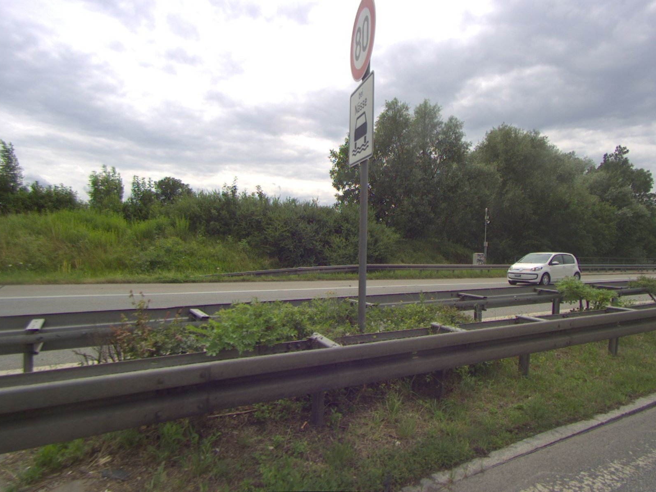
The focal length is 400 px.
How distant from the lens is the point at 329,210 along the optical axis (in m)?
27.5

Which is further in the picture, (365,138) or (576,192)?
(576,192)

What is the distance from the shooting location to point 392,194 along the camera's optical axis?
1367 inches

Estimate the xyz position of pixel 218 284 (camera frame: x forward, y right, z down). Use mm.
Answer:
(13915, -3803, 1284)

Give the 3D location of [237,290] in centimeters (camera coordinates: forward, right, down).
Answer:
(1238, -280, 132)

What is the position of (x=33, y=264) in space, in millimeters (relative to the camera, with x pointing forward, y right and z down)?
(16229, -12042, 737)

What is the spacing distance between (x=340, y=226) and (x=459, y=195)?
40.2 feet

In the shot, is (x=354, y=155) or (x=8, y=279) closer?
(x=354, y=155)

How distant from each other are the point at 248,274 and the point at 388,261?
38.3 ft

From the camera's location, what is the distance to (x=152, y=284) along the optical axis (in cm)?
1321

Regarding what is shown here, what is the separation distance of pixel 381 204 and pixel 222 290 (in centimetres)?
2426

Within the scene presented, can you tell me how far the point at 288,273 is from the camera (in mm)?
18267

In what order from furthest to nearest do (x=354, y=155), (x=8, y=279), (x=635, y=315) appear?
(x=8, y=279) > (x=635, y=315) > (x=354, y=155)

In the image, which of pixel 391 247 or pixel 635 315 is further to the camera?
pixel 391 247

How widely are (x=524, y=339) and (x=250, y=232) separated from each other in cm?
2097

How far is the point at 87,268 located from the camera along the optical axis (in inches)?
669

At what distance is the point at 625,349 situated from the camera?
19.5 feet

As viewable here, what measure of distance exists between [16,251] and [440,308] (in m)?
18.2

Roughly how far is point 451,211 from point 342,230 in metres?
16.3

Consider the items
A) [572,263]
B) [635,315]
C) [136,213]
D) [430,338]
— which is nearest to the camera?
[430,338]

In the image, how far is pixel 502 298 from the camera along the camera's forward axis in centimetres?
611

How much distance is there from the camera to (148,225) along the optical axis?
21.0m

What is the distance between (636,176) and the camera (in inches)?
2601
